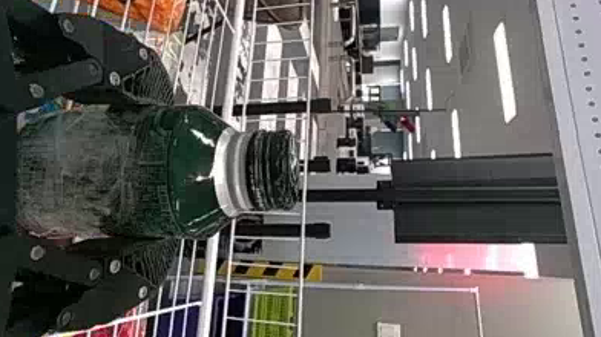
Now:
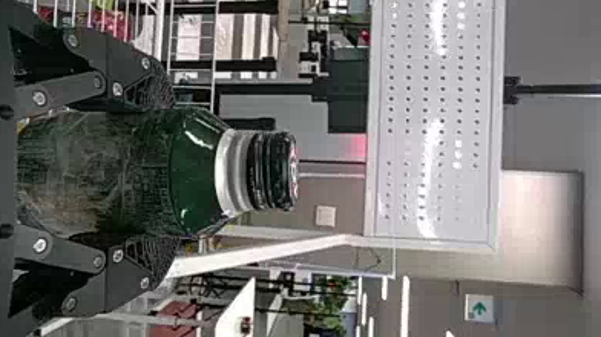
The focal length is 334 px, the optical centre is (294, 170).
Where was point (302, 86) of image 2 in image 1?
[364, 192]
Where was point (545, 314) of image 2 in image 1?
out of view
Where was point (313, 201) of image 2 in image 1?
[374, 318]
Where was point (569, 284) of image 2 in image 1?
out of view
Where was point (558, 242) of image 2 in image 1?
out of view
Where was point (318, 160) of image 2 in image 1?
[375, 265]
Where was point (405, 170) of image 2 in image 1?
out of view
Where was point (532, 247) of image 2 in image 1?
out of view
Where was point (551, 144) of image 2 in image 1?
out of view
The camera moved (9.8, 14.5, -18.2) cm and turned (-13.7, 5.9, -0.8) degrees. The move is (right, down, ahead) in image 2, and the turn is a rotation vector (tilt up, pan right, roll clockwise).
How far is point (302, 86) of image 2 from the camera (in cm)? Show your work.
Match in image 1: (364, 192)
Lens distortion: small
Corrected for the turn = (364, 192) rotated by (13.7, -5.9, 0.8) degrees = (329, 112)
Disparity in x = 329 - 302 = 27 px
Pixels from centre = 329 - 294 = 35 px
Depth = (focal length * move right - pixels from centre * move ahead) / disparity = (334 * 9.8 - 35 * (-18.2)) / 27 = (3273.2 - (-637)) / 27 = 3910.2 / 27 = 144.8 cm
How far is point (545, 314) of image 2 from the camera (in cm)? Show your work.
Match in image 1: out of view, so can't triangulate
Depth by eye ~ 215.8 cm
